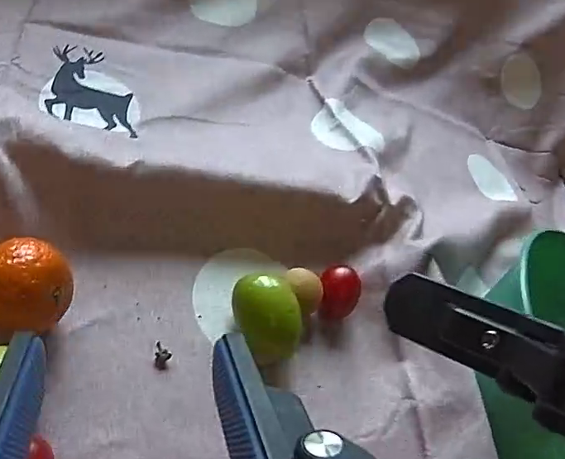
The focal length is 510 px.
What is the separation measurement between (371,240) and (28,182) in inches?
8.18

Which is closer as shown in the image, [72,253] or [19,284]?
[19,284]

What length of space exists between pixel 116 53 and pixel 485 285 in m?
0.335

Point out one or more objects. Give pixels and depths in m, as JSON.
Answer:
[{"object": "green fruit", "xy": [265, 317], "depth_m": 0.242}, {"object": "red tomato", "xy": [340, 292], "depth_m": 0.280}]

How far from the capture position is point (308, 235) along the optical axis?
307 millimetres

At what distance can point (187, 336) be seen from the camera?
243 mm

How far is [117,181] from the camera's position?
24.6 centimetres

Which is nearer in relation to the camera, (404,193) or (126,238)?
(126,238)

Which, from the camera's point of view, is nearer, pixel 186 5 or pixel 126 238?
pixel 126 238

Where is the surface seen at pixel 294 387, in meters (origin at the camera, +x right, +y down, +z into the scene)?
(0.009, 0.080, 0.252)

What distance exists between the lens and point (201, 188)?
0.887ft

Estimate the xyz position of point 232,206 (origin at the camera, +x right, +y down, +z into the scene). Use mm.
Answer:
(-28, -13, 282)

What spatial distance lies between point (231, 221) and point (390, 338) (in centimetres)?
11.6

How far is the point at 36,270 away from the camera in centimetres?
18.7

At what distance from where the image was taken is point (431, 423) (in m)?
0.256

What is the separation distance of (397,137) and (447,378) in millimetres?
226

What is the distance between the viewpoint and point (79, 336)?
0.706ft

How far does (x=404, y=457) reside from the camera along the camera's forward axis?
248 millimetres
